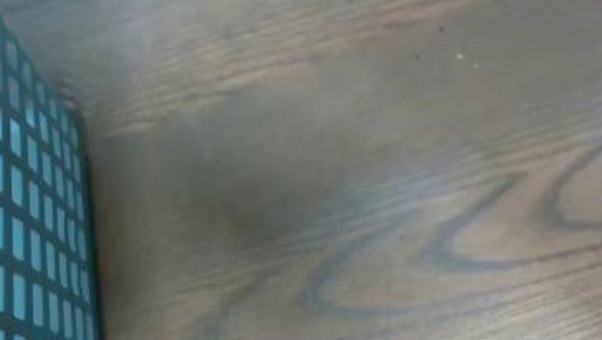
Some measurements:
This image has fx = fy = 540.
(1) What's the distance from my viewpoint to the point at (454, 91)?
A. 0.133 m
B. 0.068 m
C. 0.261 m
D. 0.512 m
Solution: D. 0.512 m
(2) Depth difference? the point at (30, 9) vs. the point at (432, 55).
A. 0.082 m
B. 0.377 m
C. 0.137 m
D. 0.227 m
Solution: A. 0.082 m
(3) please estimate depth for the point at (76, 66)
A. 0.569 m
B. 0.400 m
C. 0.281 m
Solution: A. 0.569 m
